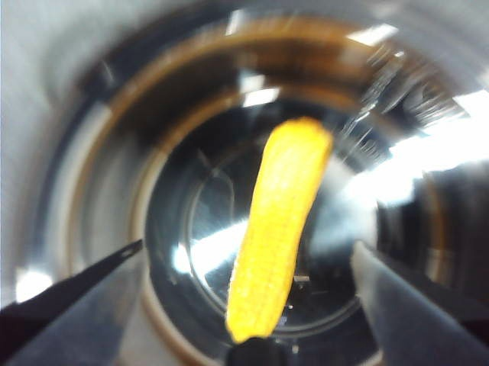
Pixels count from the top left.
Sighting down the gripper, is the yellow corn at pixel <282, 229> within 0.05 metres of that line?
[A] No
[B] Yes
B
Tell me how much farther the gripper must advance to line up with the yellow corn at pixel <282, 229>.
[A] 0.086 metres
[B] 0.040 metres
B
